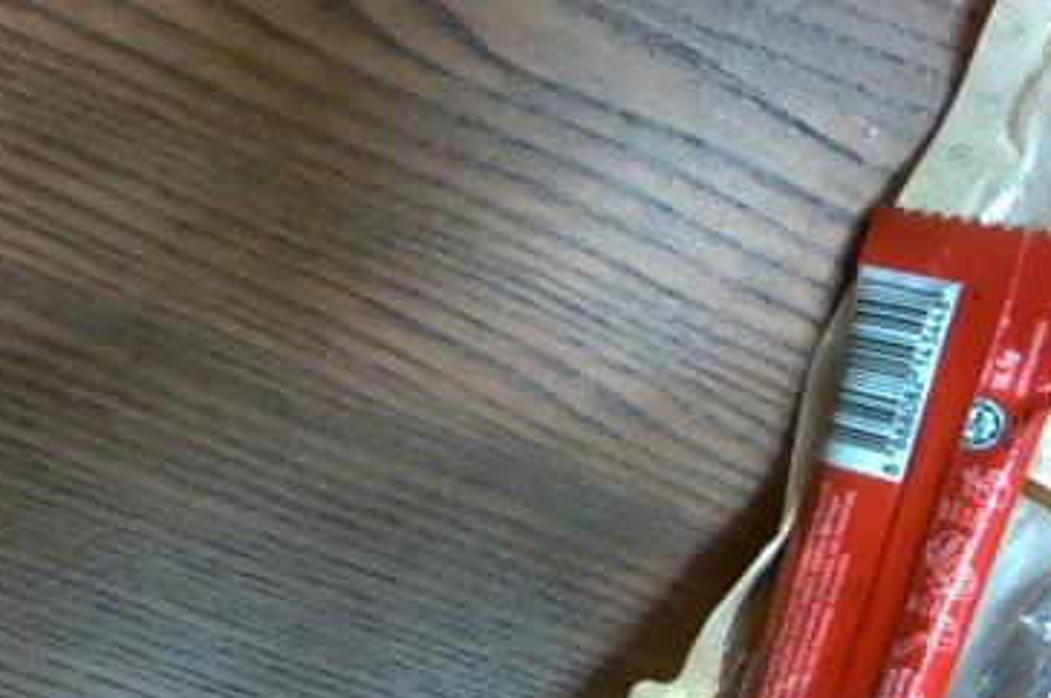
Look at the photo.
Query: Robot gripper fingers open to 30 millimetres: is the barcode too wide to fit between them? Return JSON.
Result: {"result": false}
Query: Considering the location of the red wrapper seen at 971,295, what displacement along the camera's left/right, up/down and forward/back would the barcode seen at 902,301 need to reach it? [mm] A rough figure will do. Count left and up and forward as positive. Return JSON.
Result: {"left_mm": -9, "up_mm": 0, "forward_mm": -5}
